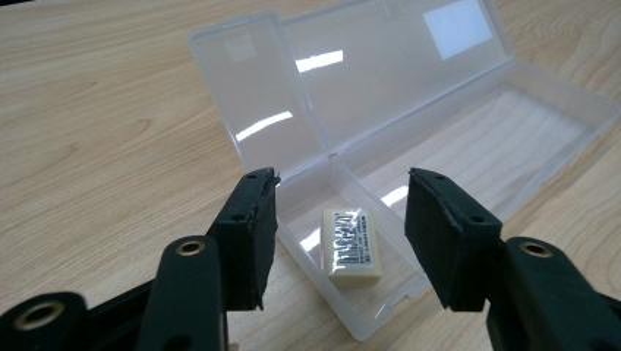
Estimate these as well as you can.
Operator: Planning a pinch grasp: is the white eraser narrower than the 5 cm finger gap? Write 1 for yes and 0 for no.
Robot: 1
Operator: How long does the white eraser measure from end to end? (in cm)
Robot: 3.3
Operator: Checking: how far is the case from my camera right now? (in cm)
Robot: 20.0
